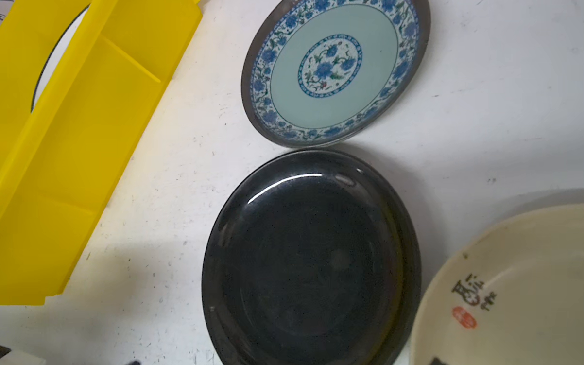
Input: Estimate the camera's range to the spot at pixel column 52, row 40. (in millimeters) Number only.
Output: 449
Input: The spot at pixel column 11, row 171 — depth (millimeters)? Number only.
Output: 269
Input: closest to cam between the spot at pixel column 84, row 211 and the spot at pixel column 583, row 73?
Output: spot at pixel column 583, row 73
Input: what depth is the spot at pixel column 63, row 128 at
(in millimeters) Number only.
Output: 291
Input: Is the spot at pixel column 9, row 266 nearer to the camera than the spot at pixel column 203, row 301, or the other way round?
Output: spot at pixel column 203, row 301
